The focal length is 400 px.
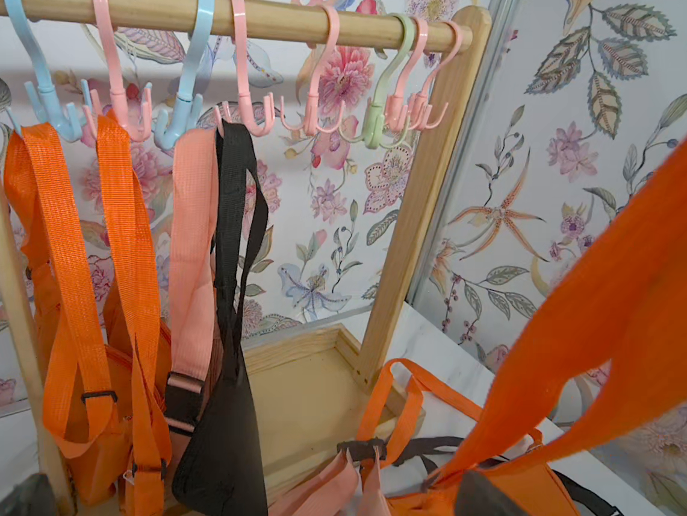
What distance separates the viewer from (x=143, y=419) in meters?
0.32

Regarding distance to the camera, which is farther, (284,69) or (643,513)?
(643,513)

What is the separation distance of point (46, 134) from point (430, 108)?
1.352ft

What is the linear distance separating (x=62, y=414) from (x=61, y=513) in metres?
0.24

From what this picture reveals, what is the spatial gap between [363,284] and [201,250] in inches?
27.08

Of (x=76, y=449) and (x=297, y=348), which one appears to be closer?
(x=76, y=449)

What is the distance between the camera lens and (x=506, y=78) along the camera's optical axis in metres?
0.88

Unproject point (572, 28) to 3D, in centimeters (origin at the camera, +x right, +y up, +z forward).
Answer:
(37.2, 36.2, 79.0)

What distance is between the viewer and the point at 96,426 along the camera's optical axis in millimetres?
320

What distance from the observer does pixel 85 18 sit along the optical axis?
0.26 m

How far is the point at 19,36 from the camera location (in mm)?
239

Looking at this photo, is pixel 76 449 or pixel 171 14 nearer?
pixel 171 14

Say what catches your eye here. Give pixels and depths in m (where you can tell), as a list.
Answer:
- black bag (230, 354)
- peach bag (192, 241): 0.368 m

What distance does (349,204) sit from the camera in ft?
2.90

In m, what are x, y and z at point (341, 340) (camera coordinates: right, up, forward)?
(-0.011, -0.157, 0.840)

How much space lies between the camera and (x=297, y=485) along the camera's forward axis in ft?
1.84

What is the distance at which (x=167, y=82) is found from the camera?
54.3 centimetres

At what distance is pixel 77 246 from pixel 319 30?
28.3cm
